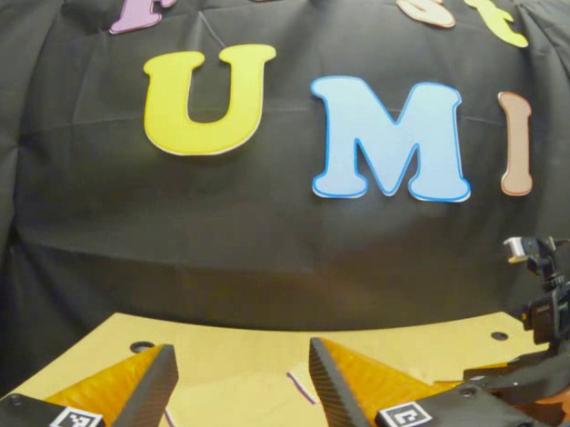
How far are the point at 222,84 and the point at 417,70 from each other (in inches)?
21.70

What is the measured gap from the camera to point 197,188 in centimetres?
67.0

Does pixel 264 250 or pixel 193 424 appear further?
pixel 264 250

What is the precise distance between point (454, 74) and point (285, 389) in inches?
39.03

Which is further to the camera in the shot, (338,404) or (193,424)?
(193,424)

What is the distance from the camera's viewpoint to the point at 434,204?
2.172ft

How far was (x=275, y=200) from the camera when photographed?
668 millimetres

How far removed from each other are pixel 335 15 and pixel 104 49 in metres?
0.792

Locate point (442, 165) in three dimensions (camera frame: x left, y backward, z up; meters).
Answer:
(-0.403, -0.655, 0.136)

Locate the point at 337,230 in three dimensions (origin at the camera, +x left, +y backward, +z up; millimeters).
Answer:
(-123, -664, -43)

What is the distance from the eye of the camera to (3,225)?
606 millimetres

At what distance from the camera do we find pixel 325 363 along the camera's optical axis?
0.119 meters

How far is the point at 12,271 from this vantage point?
0.633 metres

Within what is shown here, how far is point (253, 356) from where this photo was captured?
548 millimetres

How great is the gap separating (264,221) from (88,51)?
961 mm

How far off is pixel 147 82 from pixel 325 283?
793 mm

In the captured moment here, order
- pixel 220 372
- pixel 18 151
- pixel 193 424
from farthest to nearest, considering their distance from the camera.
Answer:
pixel 18 151 > pixel 220 372 > pixel 193 424

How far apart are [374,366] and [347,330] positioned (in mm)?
631

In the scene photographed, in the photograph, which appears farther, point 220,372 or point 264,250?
point 264,250

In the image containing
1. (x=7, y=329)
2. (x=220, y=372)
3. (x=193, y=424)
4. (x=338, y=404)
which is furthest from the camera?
(x=7, y=329)

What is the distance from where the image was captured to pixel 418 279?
2.211ft

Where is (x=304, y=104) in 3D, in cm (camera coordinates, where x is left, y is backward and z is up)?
(-5.5, -67.7, 30.8)

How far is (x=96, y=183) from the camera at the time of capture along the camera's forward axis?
0.674 m
